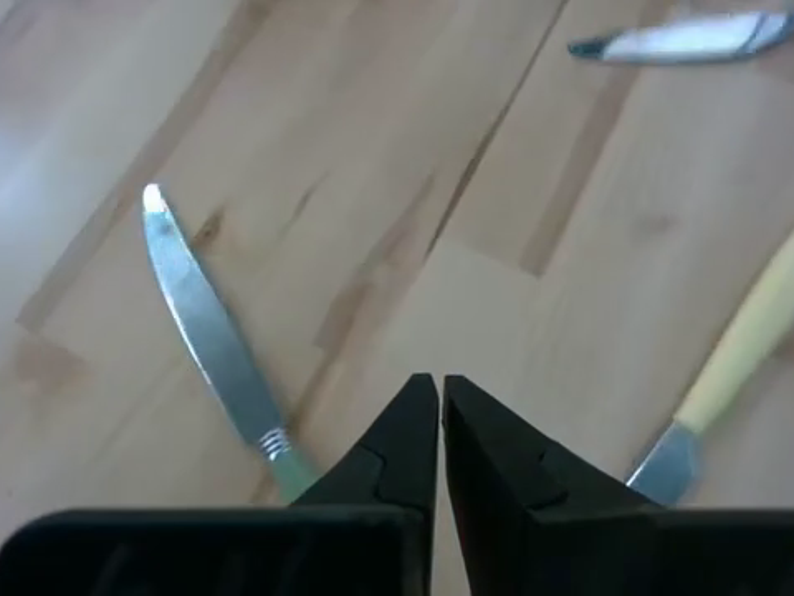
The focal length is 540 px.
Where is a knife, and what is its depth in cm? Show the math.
Location: (214, 341)
Edges: (194, 357), (239, 332)
Span in pixels = √((239 − 194)² + (357 − 332)²) = 51 px
Physical span ≈ 1.9 cm
Depth = focal length × physical span ÷ span in pixels = 540 × 1.9 ÷ 51 = 20.1 cm
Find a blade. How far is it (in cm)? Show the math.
Location: (662, 479)
Edges: (651, 451), (692, 483)
Span in pixels = √((692 − 651)² + (483 − 451)²) = 52 px
Physical span ≈ 1.7 cm
Depth = focal length × physical span ÷ span in pixels = 540 × 1.7 ÷ 52 = 17.7 cm
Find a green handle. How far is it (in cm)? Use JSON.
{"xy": [295, 474], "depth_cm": 18.8}
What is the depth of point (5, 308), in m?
0.209
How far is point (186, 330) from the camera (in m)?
0.205
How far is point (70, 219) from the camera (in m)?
0.220
